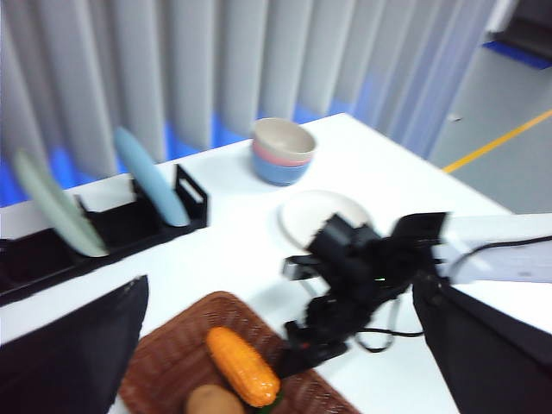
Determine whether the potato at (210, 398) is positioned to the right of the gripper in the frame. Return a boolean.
false
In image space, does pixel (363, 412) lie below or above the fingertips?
Below.
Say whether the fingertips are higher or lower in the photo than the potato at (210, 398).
Higher.
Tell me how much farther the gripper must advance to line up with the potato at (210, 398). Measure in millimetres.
About 238mm.
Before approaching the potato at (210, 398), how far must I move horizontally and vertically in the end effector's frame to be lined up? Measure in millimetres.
Left by 85mm; down by 299mm.
